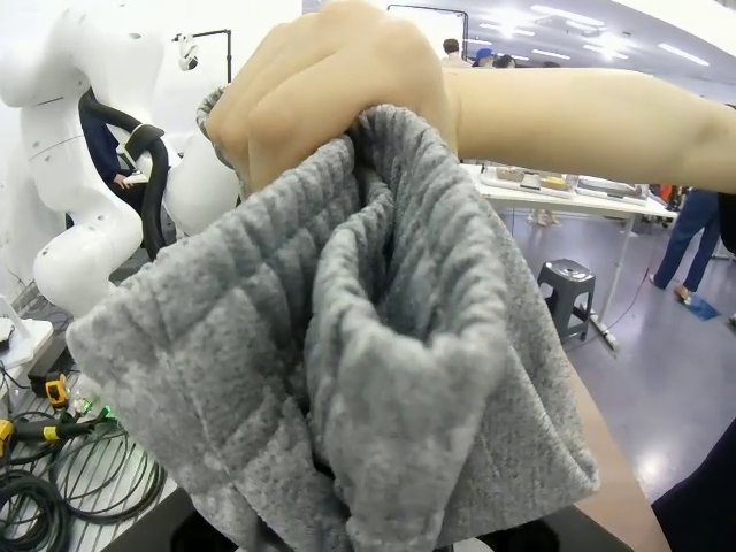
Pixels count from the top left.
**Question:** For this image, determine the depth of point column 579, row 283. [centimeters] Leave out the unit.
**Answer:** 198.1

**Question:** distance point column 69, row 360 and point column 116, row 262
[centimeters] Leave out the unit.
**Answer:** 38.9

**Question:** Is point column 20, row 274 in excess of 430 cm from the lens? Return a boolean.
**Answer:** false

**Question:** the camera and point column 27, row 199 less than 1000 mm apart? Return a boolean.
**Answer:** false

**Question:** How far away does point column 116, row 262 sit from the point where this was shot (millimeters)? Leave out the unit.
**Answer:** 629

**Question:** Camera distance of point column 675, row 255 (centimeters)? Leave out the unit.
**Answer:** 252.6

